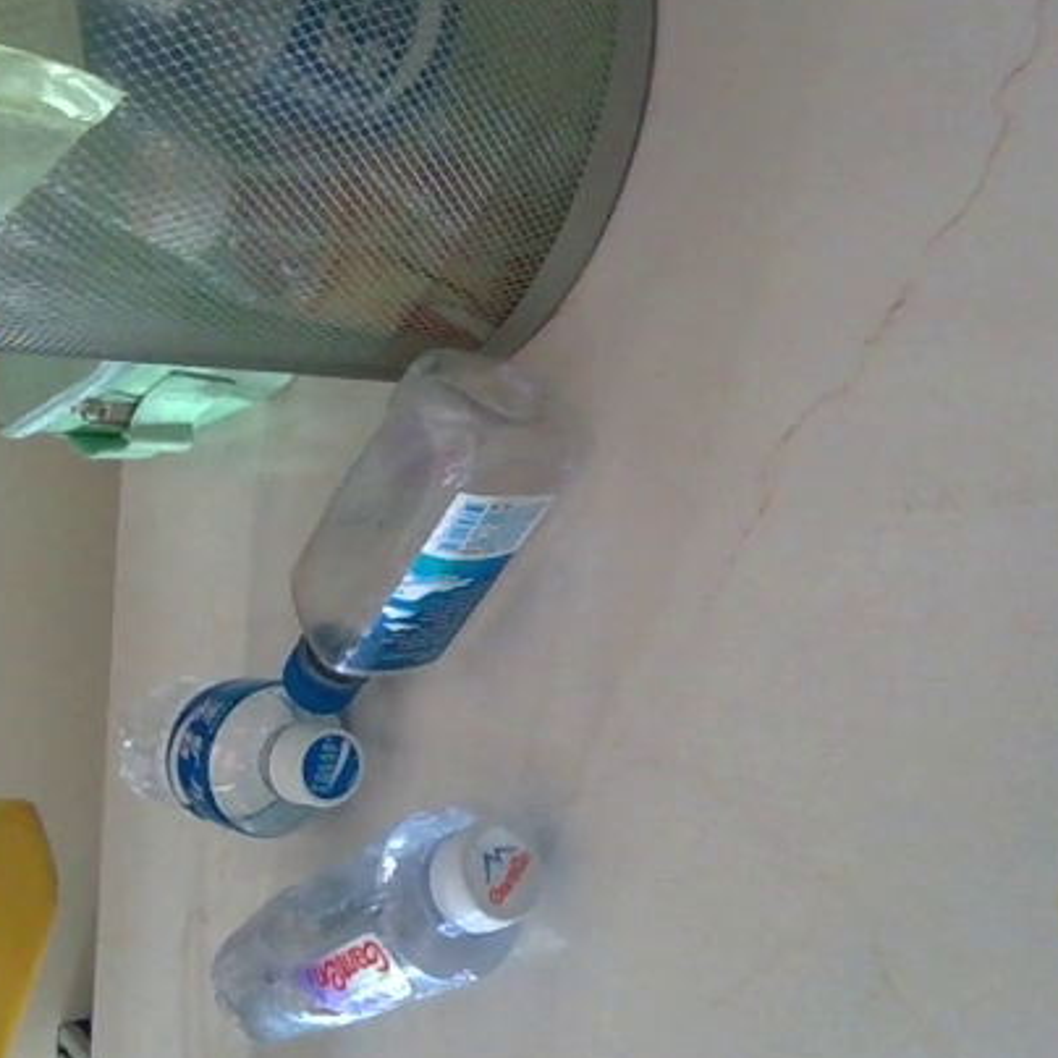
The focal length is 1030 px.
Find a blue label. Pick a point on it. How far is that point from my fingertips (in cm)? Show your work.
Where the fingertips would meet: pixel (559, 855), depth ≈ 9.4 cm
Blue label: pixel (216, 703), depth ≈ 42.2 cm
Forward = object depth − fingertip depth = 42.2 − 9.4 = 32.8 cm
Right of the fingertips ≈ -13.6 cm
Down from the fingertips ≈ 5.5 cm
Total distance = √(forward² + right² + down²) = √(32.8² + (-13.6)² + 5.5²) = 35.9 cm
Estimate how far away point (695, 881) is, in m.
0.291
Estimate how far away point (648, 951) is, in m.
0.302
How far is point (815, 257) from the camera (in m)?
0.275
